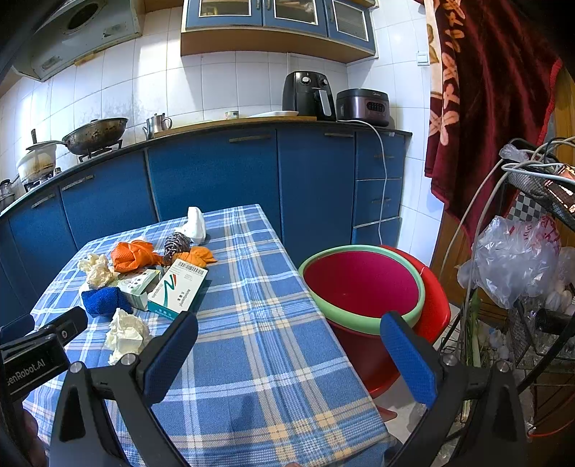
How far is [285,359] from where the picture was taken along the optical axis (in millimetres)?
180

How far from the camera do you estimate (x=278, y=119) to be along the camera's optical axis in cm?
71.4

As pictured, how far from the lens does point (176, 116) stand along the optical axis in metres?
0.964

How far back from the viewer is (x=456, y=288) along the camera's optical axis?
0.819 metres

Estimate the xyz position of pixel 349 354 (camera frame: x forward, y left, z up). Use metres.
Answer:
(0.314, -0.104, -0.198)

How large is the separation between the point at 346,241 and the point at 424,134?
0.733 m

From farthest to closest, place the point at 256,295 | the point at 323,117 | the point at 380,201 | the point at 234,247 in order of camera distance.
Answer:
the point at 380,201, the point at 323,117, the point at 234,247, the point at 256,295

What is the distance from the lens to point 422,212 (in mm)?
1073

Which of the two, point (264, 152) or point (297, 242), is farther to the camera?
point (297, 242)

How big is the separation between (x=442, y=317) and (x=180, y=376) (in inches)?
15.38

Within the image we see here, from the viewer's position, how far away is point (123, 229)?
0.627 m

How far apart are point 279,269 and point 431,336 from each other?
29.4 centimetres

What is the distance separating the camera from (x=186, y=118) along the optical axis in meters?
0.992

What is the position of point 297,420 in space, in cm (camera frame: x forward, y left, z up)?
(12.5, -0.7, -14.3)

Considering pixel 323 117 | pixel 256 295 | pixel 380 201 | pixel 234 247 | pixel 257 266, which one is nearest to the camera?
pixel 256 295

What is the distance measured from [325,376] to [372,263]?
354 mm

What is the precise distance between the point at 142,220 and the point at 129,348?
64.4 centimetres

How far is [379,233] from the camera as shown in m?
1.177

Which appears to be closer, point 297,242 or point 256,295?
point 256,295

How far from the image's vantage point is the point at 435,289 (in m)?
0.336

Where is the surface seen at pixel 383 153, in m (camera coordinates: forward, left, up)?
(0.979, -0.474, 0.406)

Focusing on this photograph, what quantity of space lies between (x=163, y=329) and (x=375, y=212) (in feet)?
3.667

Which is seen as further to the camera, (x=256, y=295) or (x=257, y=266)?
(x=257, y=266)
